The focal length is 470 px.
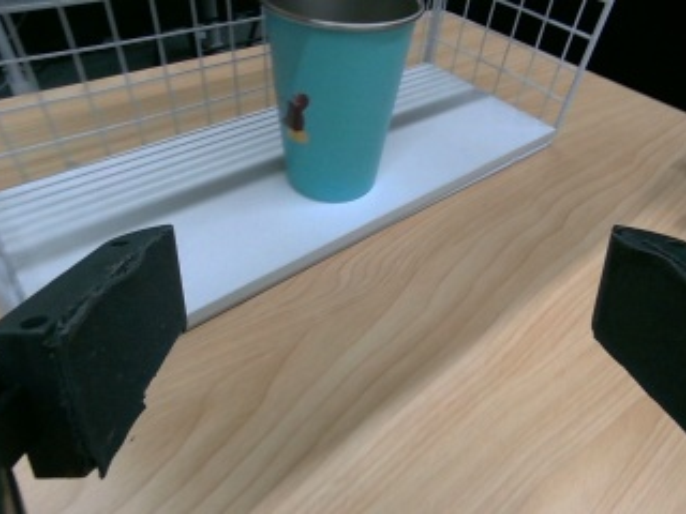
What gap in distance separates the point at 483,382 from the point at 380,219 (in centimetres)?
11.7

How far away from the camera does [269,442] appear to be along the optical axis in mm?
204

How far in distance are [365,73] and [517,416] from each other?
0.602ft

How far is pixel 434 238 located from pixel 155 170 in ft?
0.619

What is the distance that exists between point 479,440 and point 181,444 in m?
0.132

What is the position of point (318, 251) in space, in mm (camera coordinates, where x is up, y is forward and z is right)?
(3, 273, -14)

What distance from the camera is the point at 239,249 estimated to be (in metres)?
0.264

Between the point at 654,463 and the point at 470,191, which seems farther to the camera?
the point at 470,191

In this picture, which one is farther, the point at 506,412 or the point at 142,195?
the point at 142,195

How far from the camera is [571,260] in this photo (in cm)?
29.7

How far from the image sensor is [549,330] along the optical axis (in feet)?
0.837

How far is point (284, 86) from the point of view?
0.251m

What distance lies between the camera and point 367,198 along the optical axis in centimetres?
30.4

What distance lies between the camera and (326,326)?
248 millimetres

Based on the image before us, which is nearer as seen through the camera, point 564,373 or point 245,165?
point 564,373

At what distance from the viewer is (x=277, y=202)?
0.295m

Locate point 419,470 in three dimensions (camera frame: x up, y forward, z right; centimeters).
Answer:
(-9.2, 20.0, 3.3)
